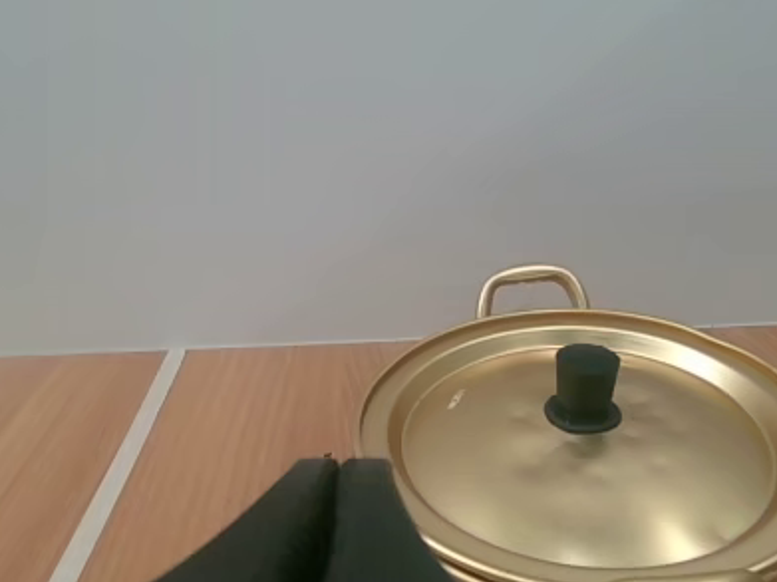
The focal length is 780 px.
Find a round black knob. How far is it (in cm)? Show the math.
Pixel: (581, 410)
Edges: (583, 344), (583, 434)
Span in pixels = 434 - 344 = 90 px
Real span ≈ 3.2 cm
Distance = focal length * real span / span in pixels = 780 * 3.2 / 90 = 27.7 cm
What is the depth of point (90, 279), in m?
0.467
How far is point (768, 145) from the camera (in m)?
0.444
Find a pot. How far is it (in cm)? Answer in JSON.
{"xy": [613, 473], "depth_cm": 25.0}
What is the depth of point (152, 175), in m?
0.439
